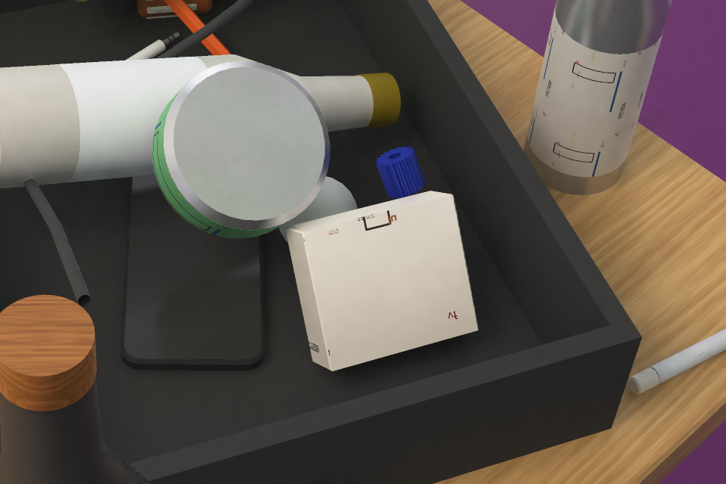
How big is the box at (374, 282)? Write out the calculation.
Actual size ~ 8.5 cm
Endpoints: (300, 301), (465, 260)
Size in the image = sqrt((465 - 300)**2 + (301 - 260)**2) = 170 px
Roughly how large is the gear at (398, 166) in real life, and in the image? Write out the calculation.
Actual size ~ 2.6 cm
Endpoints: (392, 149), (409, 195)
Size in the image = sqrt((409 - 392)**2 + (195 - 149)**2) = 49 px
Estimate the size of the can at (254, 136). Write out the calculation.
Actual size ~ 8.8 cm
Endpoints: (178, 213), (303, 88)
Size in the image = sqrt((303 - 178)**2 + (213 - 88)**2) = 177 px
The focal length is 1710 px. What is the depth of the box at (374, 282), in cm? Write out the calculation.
Distance from the camera = focal length * actual size / size in the image = 1710 * 8.5 / 170 = 85.5 cm
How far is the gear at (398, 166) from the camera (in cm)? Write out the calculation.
Distance from the camera = focal length * actual size / size in the image = 1710 * 2.6 / 49 = 90.7 cm
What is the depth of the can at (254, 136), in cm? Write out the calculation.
Distance from the camera = focal length * actual size / size in the image = 1710 * 8.8 / 177 = 85.0 cm
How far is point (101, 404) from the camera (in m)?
0.842
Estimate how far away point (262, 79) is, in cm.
84.6
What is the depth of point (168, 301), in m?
0.878
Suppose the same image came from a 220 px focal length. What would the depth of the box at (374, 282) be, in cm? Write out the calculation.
Distance from the camera = focal length * actual size / size in the image = 220 * 8.5 / 170 = 11.0 cm
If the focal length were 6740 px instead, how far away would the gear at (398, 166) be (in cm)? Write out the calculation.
Distance from the camera = focal length * actual size / size in the image = 6740 * 2.6 / 49 = 357.6 cm
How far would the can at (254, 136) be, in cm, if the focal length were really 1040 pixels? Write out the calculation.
Distance from the camera = focal length * actual size / size in the image = 1040 * 8.8 / 177 = 51.7 cm
